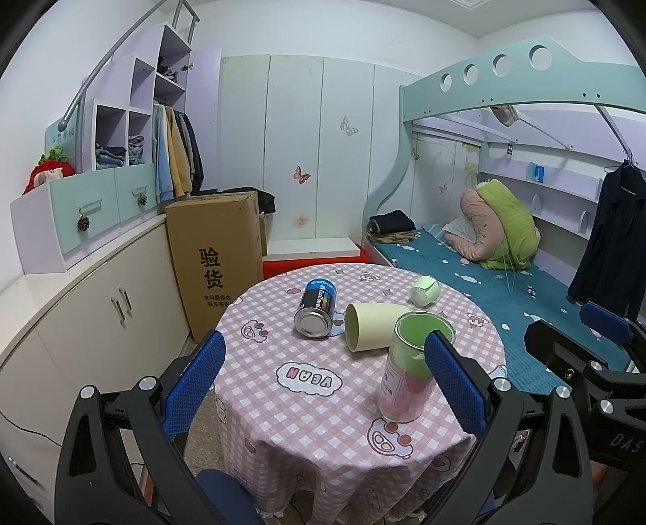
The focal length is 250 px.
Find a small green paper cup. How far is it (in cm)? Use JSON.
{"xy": [425, 290], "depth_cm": 48.7}
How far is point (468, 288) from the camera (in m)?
1.149
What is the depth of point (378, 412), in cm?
27.9
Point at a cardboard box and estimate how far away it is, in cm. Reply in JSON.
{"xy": [218, 263], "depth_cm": 116.6}
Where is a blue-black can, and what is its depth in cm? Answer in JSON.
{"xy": [317, 307], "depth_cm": 40.3}
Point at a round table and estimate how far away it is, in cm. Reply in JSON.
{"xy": [307, 404], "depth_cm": 29.4}
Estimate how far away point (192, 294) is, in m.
1.217
